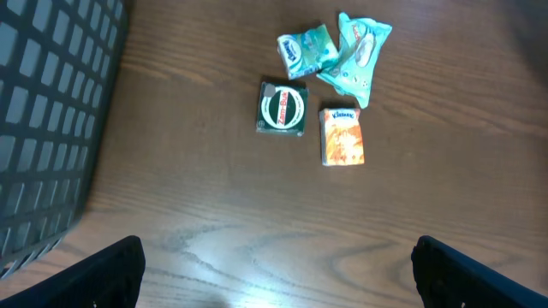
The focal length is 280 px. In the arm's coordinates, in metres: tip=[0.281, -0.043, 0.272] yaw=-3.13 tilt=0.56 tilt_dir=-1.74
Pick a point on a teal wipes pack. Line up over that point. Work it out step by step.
Teal wipes pack: at (364, 33)
Going straight down, the gripper lands at: (251, 199)
Gap right in the picture ≈ 0.143 m
Gap up in the picture ≈ 0.217 m
Picture right, in the arm's axes = (cos(yaw), sin(yaw)) = (cos(-3.13), sin(-3.13)) = (-1.000, -0.012)
Picture up, in the arm's axes = (-sin(yaw), cos(yaw)) = (0.012, -1.000)
Move = gap right · picture right + gap up · picture up = 0.143 · (-1.000, -0.012) + 0.217 · (0.012, -1.000) = (-0.140, -0.219) m
New position = tip + move = (0.281, -0.043) + (-0.140, -0.219) = (0.141, -0.262) m
Length of the move = √((-0.140)² + (-0.219)²) = 0.260 m
Lined up to begin with (within 0.02 m)? 0.260 ≥ 0.02, so no
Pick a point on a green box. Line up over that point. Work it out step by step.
Green box: at (284, 98)
Going straight down, the gripper lands at: (251, 199)
Gap right in the picture ≈ 0.040 m
Gap up in the picture ≈ 0.131 m
Picture right, in the arm's axes = (cos(yaw), sin(yaw)) = (cos(-3.13), sin(-3.13)) = (-1.000, -0.012)
Picture up, in the arm's axes = (-sin(yaw), cos(yaw)) = (0.012, -1.000)
Move = gap right · picture right + gap up · picture up = 0.040 · (-1.000, -0.012) + 0.131 · (0.012, -1.000) = (-0.038, -0.131) m
New position = tip + move = (0.281, -0.043) + (-0.038, -0.131) = (0.243, -0.174) m
Length of the move = √((-0.038)² + (-0.131)²) = 0.136 m
Lined up to begin with (within 0.02 m)? 0.136 ≥ 0.02, so no
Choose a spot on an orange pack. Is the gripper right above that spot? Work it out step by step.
Orange pack: at (341, 129)
Going straight down, the gripper lands at: (251, 199)
Gap right in the picture ≈ 0.112 m
Gap up in the picture ≈ 0.091 m
Picture right, in the arm's axes = (cos(yaw), sin(yaw)) = (cos(-3.13), sin(-3.13)) = (-1.000, -0.012)
Picture up, in the arm's axes = (-sin(yaw), cos(yaw)) = (0.012, -1.000)
Move = gap right · picture right + gap up · picture up = 0.112 · (-1.000, -0.012) + 0.091 · (0.012, -1.000) = (-0.111, -0.092) m
New position = tip + move = (0.281, -0.043) + (-0.111, -0.092) = (0.170, -0.135) m
Length of the move = √((-0.111)² + (-0.092)²) = 0.144 m
Lined up (within 0.02 m)? 0.144 ≥ 0.02, so no
